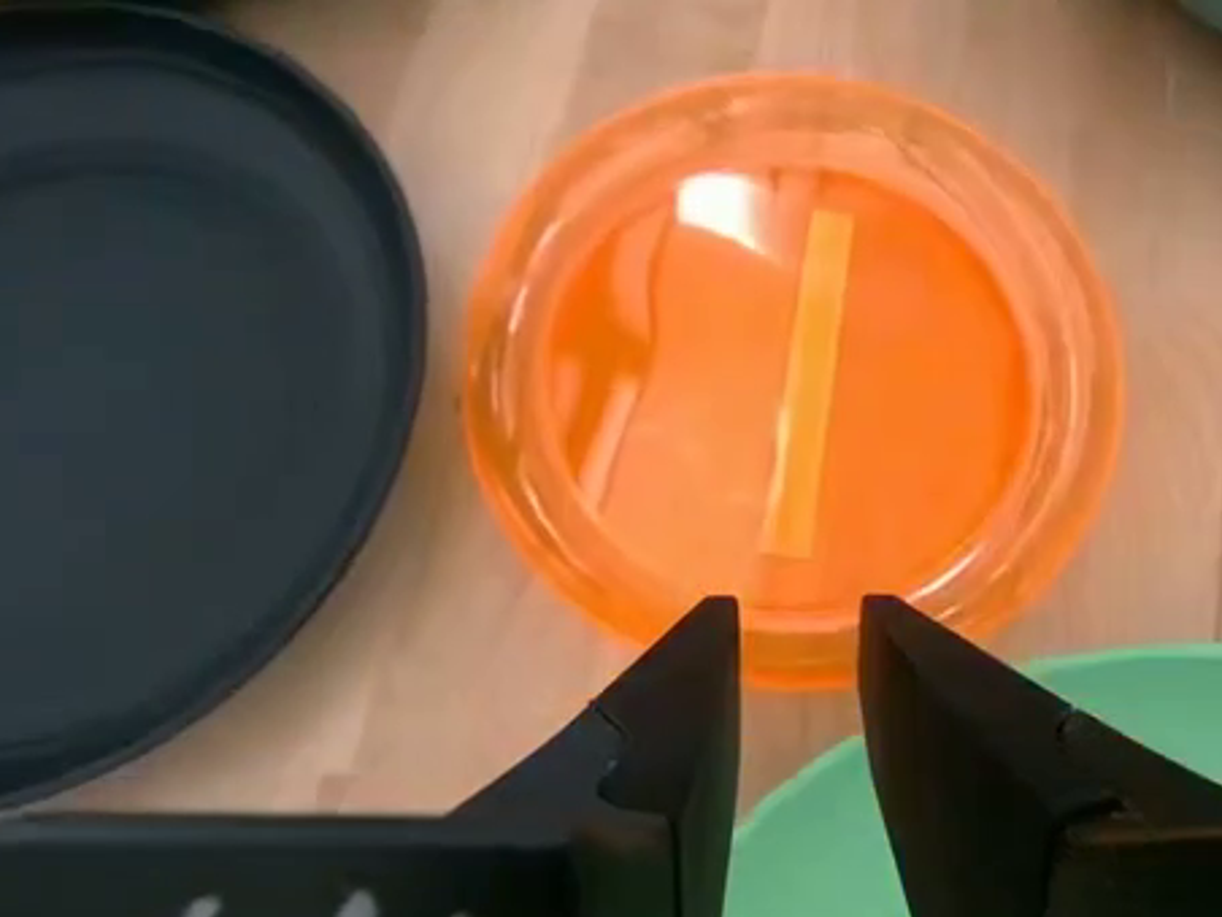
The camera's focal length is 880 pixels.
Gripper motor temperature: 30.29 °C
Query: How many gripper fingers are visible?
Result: There are two gripper fingers visible.
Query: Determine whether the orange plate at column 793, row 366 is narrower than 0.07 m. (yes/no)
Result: no
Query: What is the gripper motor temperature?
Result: The gripper motor temperature is 30.29 °C.
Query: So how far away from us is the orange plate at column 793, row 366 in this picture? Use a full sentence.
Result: In this image, the depth of the orange plate at column 793, row 366 is roughly 0.219 m.
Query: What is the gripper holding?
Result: Nothing
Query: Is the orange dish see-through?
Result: Yes, it's translucent.
